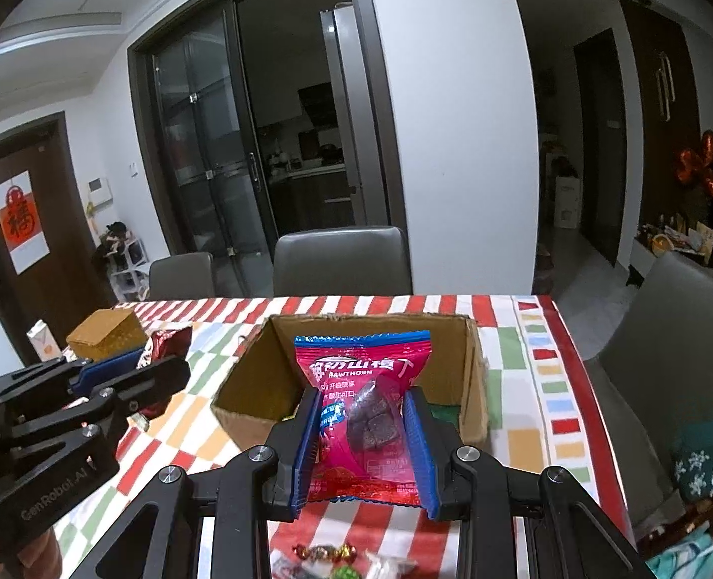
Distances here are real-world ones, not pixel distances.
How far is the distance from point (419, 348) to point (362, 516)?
253mm

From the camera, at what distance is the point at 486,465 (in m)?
0.067

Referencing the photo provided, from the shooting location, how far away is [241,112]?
134.3cm

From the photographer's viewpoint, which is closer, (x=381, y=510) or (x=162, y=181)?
(x=381, y=510)

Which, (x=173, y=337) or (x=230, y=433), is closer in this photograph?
(x=173, y=337)

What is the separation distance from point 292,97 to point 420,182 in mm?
2724

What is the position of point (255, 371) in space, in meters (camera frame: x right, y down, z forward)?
(-0.111, 0.088, 0.316)

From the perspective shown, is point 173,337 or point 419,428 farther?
point 173,337

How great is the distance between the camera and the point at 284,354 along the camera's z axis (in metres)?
0.377

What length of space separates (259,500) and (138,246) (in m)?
2.390

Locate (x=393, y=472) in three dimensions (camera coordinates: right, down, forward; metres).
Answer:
(0.013, 0.063, 0.093)

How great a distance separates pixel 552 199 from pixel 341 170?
2.356m

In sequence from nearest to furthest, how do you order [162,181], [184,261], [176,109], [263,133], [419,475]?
1. [419,475]
2. [184,261]
3. [176,109]
4. [162,181]
5. [263,133]

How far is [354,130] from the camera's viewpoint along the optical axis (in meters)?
1.406

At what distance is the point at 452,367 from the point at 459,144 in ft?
3.549

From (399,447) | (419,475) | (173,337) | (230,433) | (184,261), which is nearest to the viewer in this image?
(419,475)

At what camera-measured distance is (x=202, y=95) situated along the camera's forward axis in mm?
1356

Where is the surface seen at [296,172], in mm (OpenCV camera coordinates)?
(-704, -1379, 3406)

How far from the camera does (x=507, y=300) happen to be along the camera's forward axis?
574 millimetres

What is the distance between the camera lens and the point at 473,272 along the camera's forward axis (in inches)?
53.80

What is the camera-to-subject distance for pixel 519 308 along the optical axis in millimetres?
541

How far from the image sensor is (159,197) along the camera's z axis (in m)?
1.649

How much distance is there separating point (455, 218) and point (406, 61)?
717 mm
